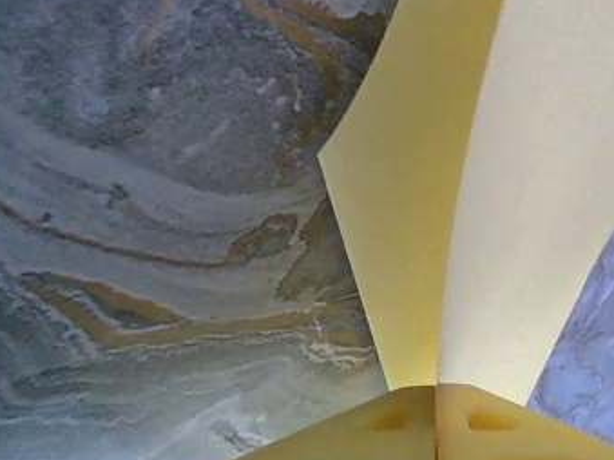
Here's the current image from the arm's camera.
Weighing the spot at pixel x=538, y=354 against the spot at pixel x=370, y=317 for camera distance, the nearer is the spot at pixel x=370, y=317.
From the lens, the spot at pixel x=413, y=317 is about 11.3 centimetres away.
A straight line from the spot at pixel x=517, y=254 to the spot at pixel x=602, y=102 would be 3.3 centimetres long.
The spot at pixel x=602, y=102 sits 12.5 centimetres from the camera.
